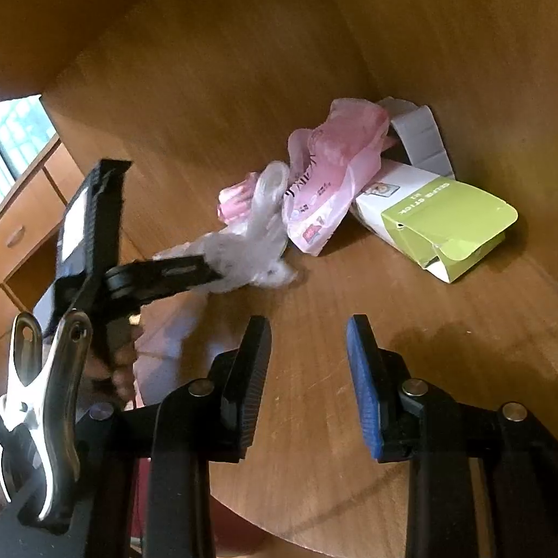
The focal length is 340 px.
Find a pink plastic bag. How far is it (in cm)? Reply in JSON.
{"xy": [333, 159], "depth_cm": 25.6}
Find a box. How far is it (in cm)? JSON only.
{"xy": [444, 223], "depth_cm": 17.0}
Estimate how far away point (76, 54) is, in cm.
29.3
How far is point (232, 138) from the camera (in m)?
0.384
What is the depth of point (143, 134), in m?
0.371
